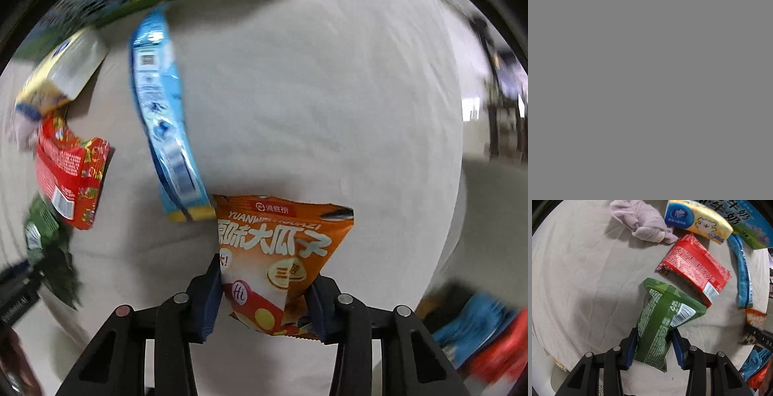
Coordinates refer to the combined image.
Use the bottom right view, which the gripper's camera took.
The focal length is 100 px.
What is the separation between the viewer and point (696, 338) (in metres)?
0.120

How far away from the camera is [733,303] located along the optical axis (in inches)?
5.03

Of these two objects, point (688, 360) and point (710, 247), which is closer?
point (688, 360)

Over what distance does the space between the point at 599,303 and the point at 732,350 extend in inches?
9.92

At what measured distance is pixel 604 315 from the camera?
114 mm

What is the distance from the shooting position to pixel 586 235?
106 millimetres

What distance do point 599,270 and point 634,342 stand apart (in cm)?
10.0

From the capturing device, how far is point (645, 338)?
0.082 meters

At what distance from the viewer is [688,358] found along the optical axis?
0.060m

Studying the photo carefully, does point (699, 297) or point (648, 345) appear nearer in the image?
point (648, 345)

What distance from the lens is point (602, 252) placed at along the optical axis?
0.111 m

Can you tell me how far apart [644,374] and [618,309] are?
107mm

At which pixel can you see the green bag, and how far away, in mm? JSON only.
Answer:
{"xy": [661, 326], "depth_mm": 78}

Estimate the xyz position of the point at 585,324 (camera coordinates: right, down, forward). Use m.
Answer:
(-0.097, 0.036, 0.112)

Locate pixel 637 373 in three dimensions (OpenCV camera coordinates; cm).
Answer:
(-2.3, 11.3, 11.3)

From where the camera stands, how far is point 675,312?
7.6 centimetres

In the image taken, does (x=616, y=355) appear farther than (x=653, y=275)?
No

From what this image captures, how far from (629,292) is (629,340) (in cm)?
5.8
